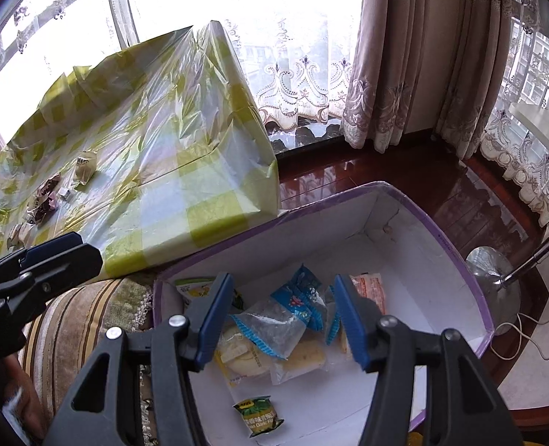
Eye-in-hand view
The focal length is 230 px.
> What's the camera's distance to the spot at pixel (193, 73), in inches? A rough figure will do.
Close to 13in.
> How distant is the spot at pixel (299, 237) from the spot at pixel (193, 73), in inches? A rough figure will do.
I'd say 13in.
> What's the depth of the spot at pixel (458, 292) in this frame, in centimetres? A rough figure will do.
Close to 19cm.
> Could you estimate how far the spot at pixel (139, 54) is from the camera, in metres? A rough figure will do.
About 0.43m from the camera.
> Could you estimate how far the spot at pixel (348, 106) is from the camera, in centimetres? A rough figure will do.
Looks like 93cm.
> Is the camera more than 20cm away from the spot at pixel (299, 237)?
yes
